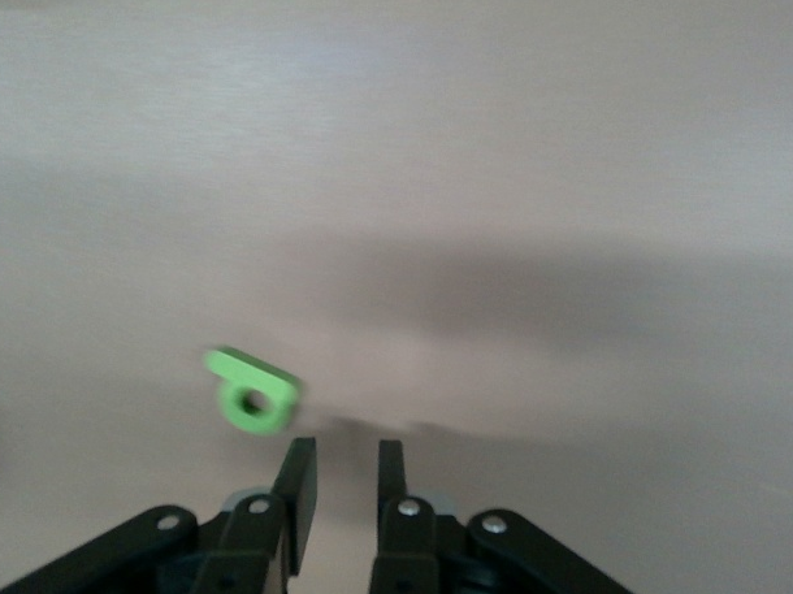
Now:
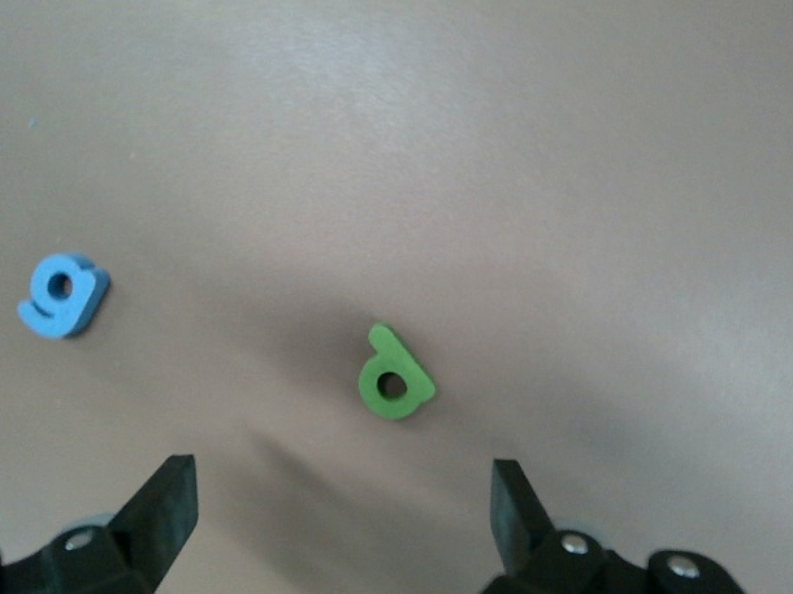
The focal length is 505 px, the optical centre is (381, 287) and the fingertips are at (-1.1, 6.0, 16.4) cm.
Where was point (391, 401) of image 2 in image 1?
[265, 416]
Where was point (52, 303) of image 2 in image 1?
out of view
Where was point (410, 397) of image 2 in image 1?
[278, 404]
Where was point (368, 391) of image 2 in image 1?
[237, 417]
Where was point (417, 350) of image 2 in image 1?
[265, 357]
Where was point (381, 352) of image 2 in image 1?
[228, 376]
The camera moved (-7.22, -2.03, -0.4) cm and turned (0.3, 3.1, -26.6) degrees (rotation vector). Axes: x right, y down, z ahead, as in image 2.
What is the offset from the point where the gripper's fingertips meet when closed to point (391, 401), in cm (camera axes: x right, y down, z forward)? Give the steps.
Match in image 1: (265, 416)
Lens distortion: small
With the camera's turn undone = (265, 416) rotated by (-0.3, -3.1, 26.6) degrees = (189, 348)
Shift in x = 189 − 391 = -202 px
Pixels from centre = 189 − 381 = -192 px
Depth = (focal length × move right − pixels from centre × move ahead) ÷ shift = (505 × (-7.22) − (-192) × (-0.4)) ÷ (-202) = (-3646.1 − 76.8) ÷ (-202) = -3722.9 ÷ (-202) = 18.4 cm
Right of the camera = (x − centre x) × depth ÷ focal length = (391 − 381) × 18.4 ÷ 505 = 0.4 cm
Down from the camera = (y − centre y) × depth ÷ focal length = (401 − 287) × 18.4 ÷ 505 = 4.2 cm
Offset = (right, down, depth) − fingertips = (0.4, 4.2, 18.4) − (-1.1, 6.0, 16.4) = (1.5, -1.8, 2.0) cm
Between the fingers? no
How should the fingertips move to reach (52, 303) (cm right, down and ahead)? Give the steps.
Match in image 1: out of view, so can't triangulate
Depth ≈ 18.8 cm
Right of the camera ≈ -12.4 cm
Down from the camera ≈ 0.6 cm
Offset = (right, down, depth) − fingertips = (-12.4, 0.6, 18.8) − (-1.1, 6.0, 16.4) = (-11.3, -5.4, 2.4) cm
Between the fingers? no
